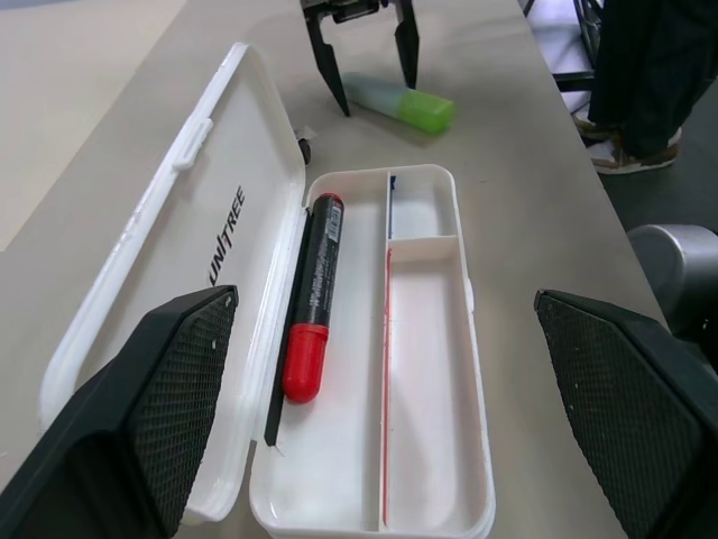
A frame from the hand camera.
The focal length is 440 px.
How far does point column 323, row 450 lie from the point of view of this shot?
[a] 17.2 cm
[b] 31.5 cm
[a] 17.2 cm
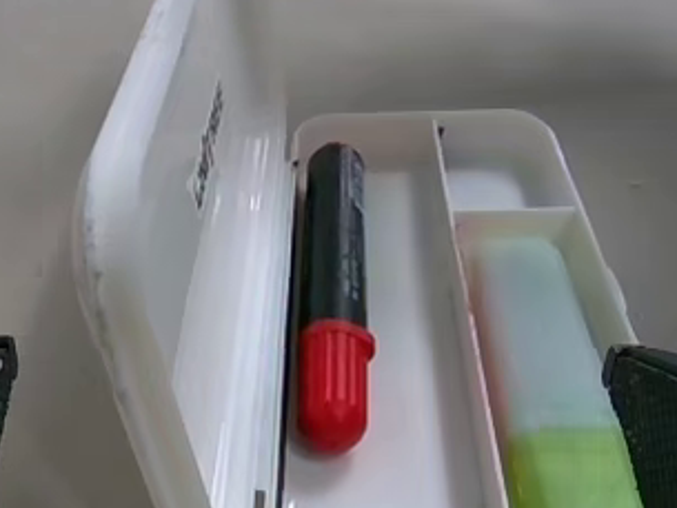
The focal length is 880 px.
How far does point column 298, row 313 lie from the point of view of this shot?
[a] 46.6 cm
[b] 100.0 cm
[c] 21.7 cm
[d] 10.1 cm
[c] 21.7 cm
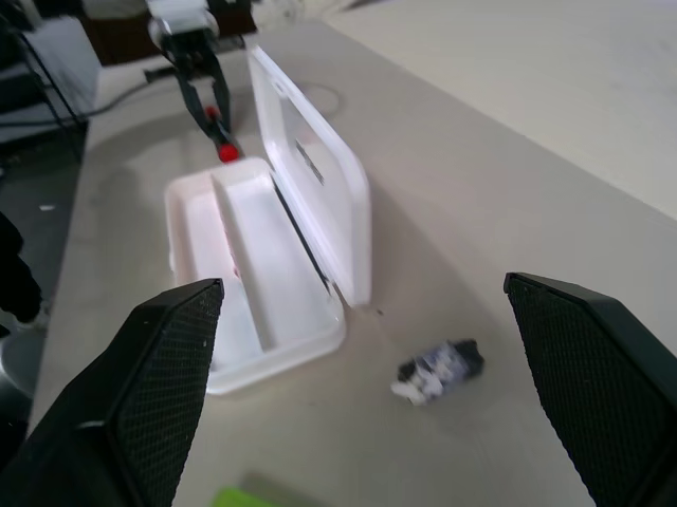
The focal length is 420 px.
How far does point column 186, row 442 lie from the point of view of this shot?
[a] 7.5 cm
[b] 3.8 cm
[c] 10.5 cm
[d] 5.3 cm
[a] 7.5 cm
